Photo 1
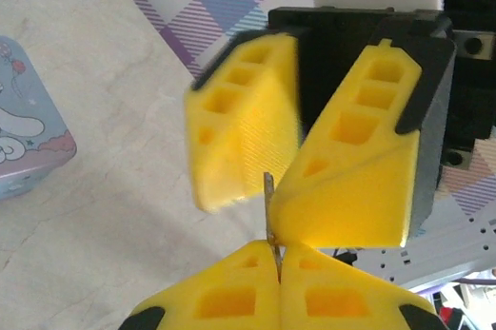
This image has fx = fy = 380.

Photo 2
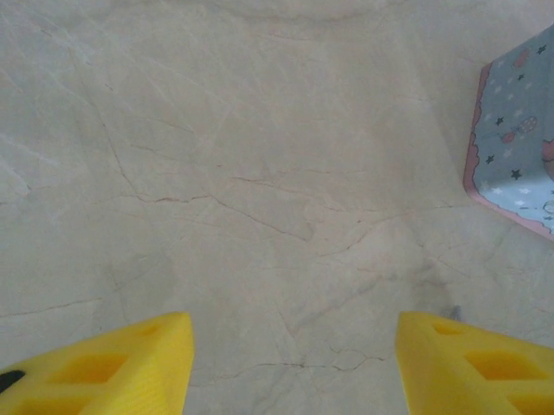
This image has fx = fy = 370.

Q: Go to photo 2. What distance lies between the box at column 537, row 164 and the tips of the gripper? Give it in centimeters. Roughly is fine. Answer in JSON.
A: {"estimate_cm": 20}
